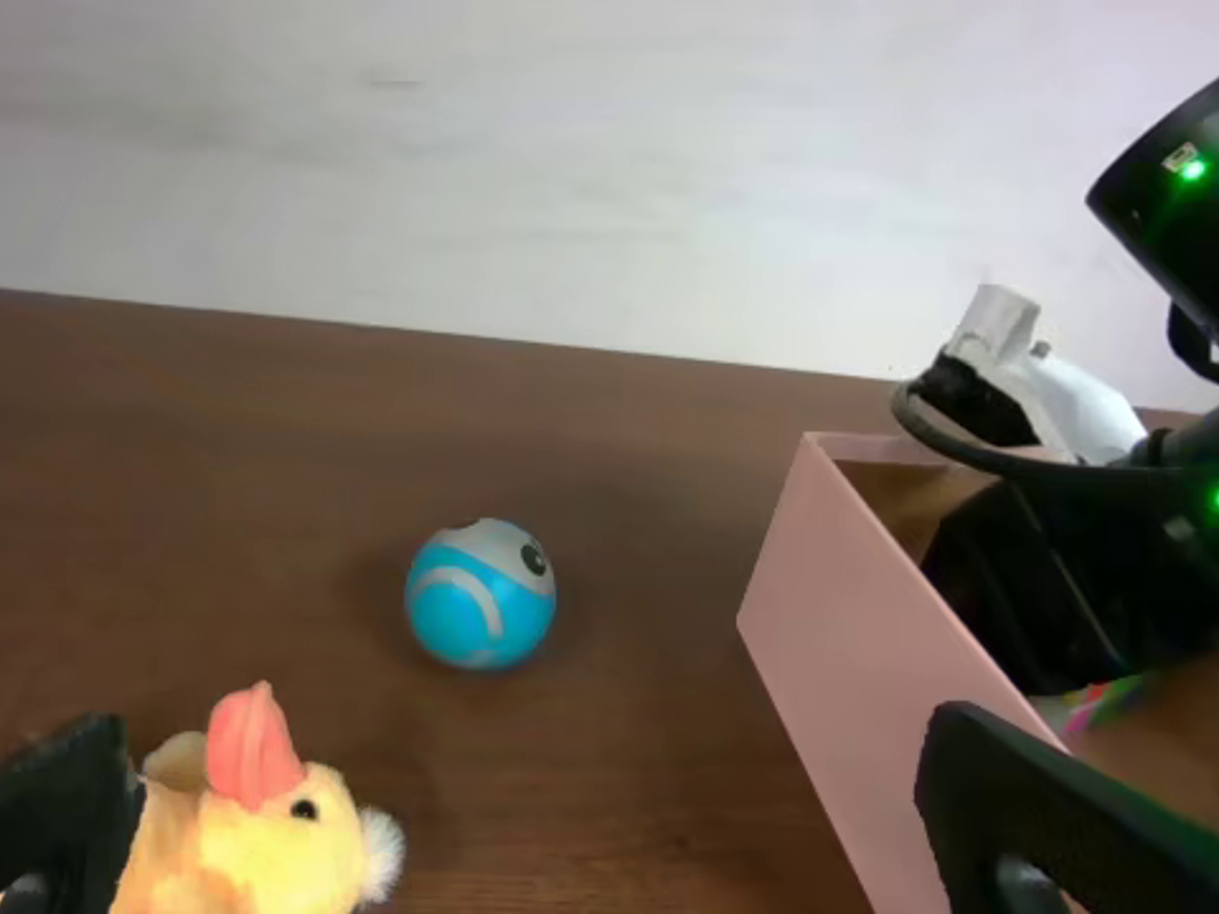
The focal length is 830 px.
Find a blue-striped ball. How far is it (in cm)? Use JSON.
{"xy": [478, 595], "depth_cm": 29.7}
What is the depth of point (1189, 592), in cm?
23.4
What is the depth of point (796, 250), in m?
0.610
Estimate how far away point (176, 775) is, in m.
0.242
